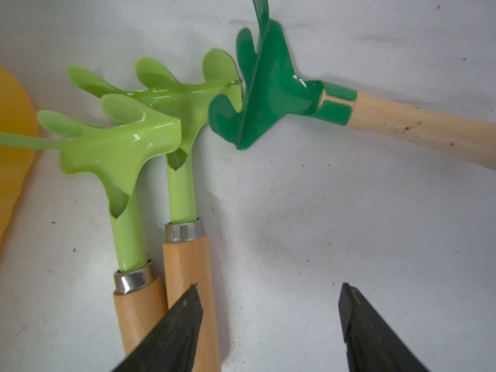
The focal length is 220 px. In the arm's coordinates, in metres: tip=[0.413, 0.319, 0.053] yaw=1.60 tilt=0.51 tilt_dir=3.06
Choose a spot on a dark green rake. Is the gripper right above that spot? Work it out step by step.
Dark green rake: at (272, 94)
Where the gripper would land: (270, 269)
Error right in the image ~ 0.000 m
Error up in the image ~ 0.091 m
Image right, in the arm's axes = (cos(yaw), sin(yaw)) = (cos(1.60), sin(1.60)) = (-0.029, 1.000)
Image up, in the arm's axes = (-sin(yaw), cos(yaw)) = (-1.000, -0.029)
Move = error right * image right + error up * image up = 0.000 * (-0.029, 1.000) + 0.091 * (-1.000, -0.029) = (-0.091, -0.003) m
Target = tip + move = (0.413, 0.319) + (-0.091, -0.003) = (0.322, 0.316) m
Length of the move = sqrt((-0.091)**2 + (-0.003)**2) = 0.091 m
Lined up (within 0.02 m)? 0.091 >= 0.02, so no
